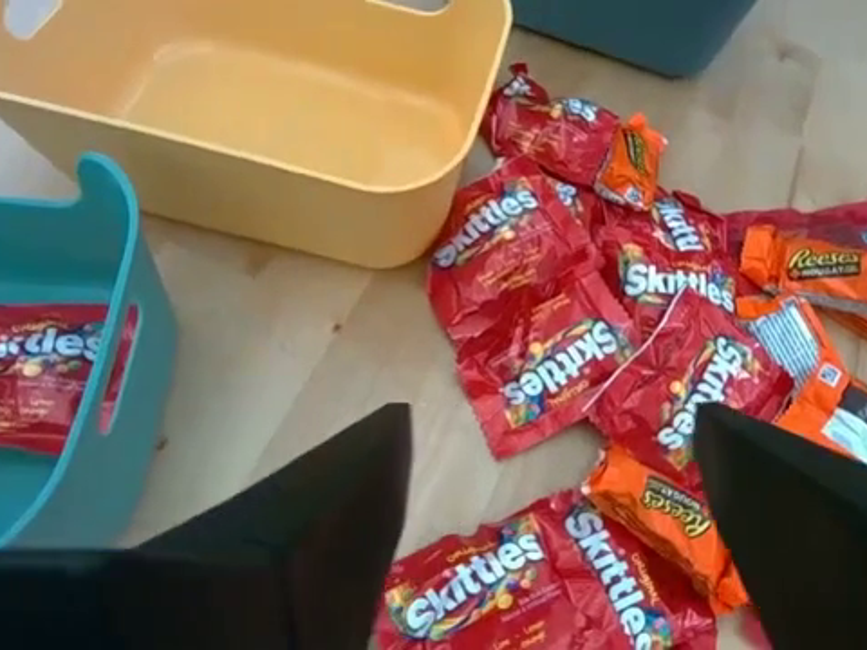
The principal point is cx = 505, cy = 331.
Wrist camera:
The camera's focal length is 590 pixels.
Give the red candy packet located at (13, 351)'s location relative to the fingertip point as (x, y, z) in cm; axes follow the camera with x right, y down, z forward.

(-20.2, -1.1, 11.6)

